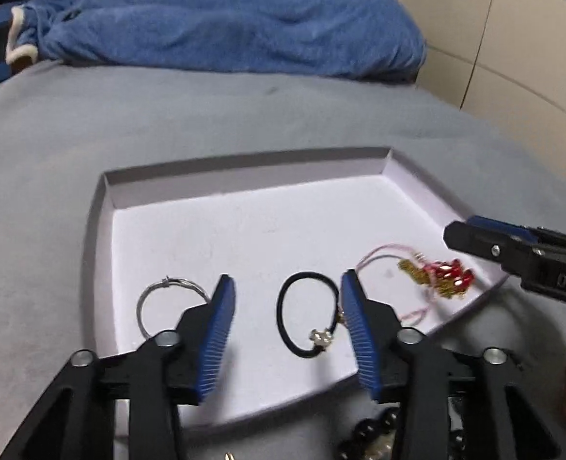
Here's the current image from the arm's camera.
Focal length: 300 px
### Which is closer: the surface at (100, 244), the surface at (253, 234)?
The surface at (100, 244)

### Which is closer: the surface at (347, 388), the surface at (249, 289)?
The surface at (347, 388)

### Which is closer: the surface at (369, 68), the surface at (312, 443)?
The surface at (312, 443)

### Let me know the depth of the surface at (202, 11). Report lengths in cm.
70.3 centimeters

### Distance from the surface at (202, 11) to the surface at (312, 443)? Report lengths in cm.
99.3 centimeters

